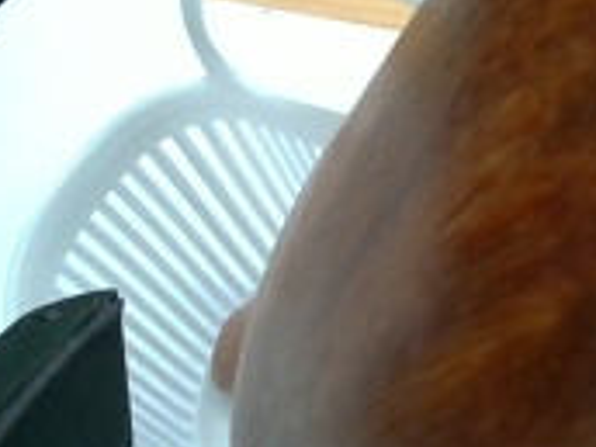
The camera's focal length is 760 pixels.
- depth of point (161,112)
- about 21.3 centimeters
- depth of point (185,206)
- about 23.0 centimeters
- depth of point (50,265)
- about 20.2 centimeters
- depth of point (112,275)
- about 22.0 centimeters
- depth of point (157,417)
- about 25.3 centimeters
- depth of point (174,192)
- about 22.7 centimeters
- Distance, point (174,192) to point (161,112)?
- about 2.5 centimeters
